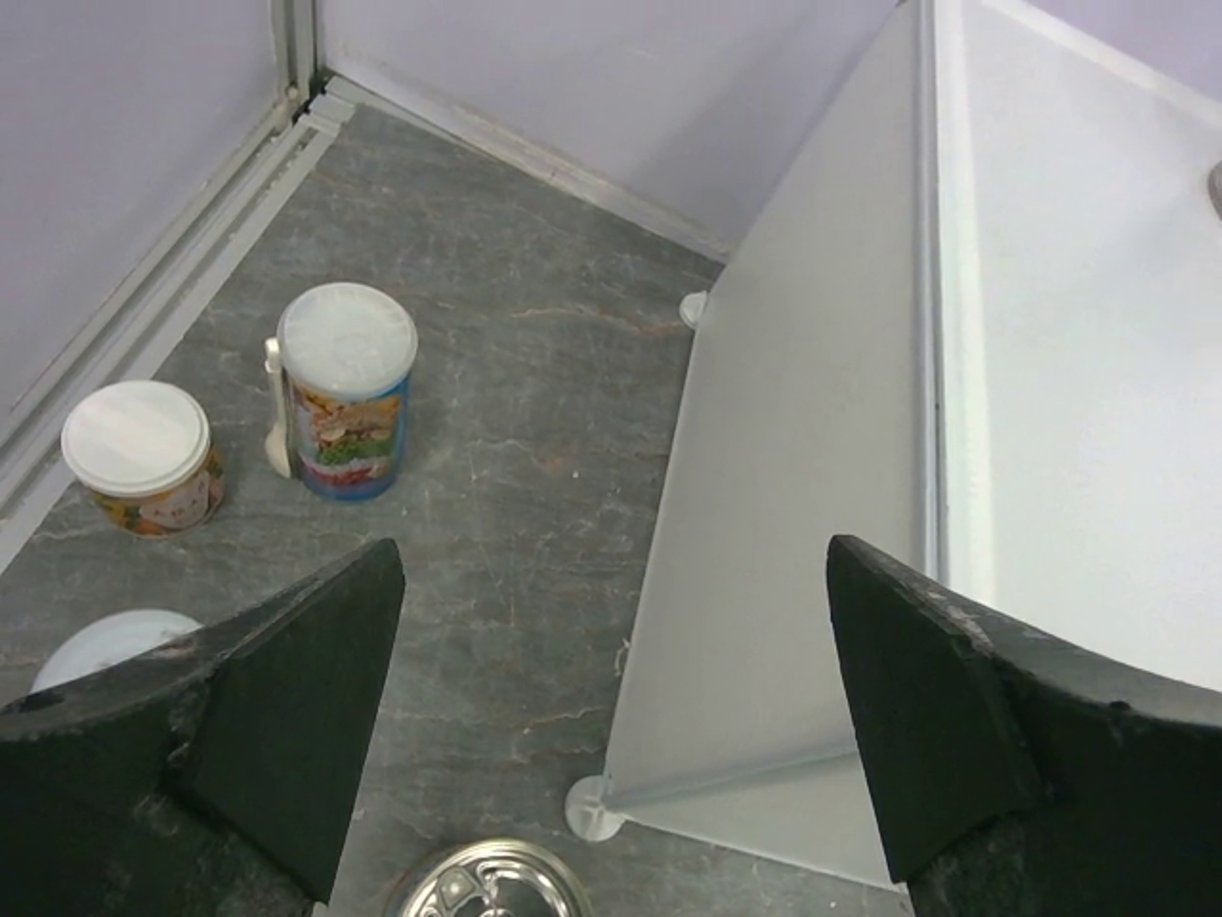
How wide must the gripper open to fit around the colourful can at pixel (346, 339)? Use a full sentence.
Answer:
The colourful can at pixel (346, 339) has a width of 2.4 inches.
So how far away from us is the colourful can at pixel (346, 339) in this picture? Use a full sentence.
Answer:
In this image, the depth of the colourful can at pixel (346, 339) is roughly 14.6 inches.
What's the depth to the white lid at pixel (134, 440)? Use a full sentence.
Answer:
As far as I can tell, the white lid at pixel (134, 440) is 15.0 inches from the camera.
